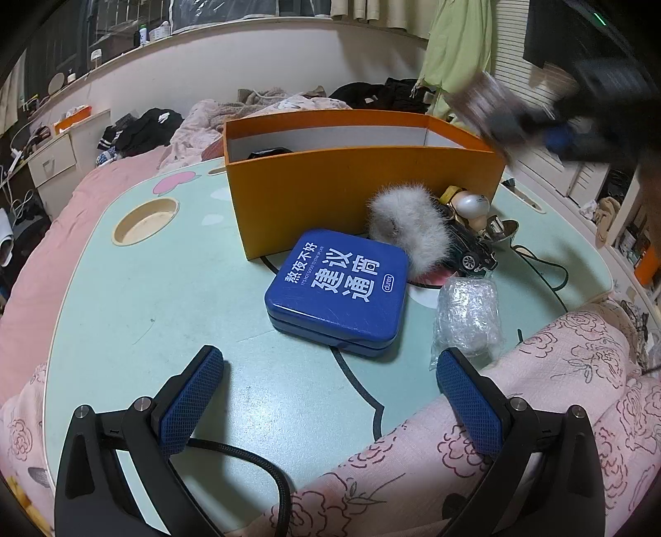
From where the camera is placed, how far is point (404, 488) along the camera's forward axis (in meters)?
0.065

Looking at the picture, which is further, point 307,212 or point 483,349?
point 307,212

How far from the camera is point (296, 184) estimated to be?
13.5 centimetres

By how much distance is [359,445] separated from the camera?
0.297ft

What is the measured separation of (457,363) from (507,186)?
0.337 m

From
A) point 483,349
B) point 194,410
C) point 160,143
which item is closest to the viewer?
point 194,410

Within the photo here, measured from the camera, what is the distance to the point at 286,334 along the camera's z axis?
5.05 inches

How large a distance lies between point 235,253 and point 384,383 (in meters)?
0.128

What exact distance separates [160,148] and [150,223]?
101.5cm

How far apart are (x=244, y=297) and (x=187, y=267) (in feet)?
0.178

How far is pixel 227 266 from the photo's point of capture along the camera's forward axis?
0.527 feet

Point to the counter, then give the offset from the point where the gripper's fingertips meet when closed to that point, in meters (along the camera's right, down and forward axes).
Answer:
(136,298), offset (-0.131, -0.020, 0.007)

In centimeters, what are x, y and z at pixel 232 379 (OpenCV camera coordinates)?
(-4.6, 4.9, 10.9)

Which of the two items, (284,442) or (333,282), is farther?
(333,282)

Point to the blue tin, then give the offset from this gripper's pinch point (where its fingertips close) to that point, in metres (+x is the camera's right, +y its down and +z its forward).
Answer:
(338, 289), offset (0.005, -0.028, -0.008)

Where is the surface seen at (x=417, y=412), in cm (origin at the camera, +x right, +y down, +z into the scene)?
(3.9, 5.9, 9.5)

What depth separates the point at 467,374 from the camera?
81mm

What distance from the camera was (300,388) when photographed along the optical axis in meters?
0.109

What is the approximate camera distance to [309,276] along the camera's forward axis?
0.127m
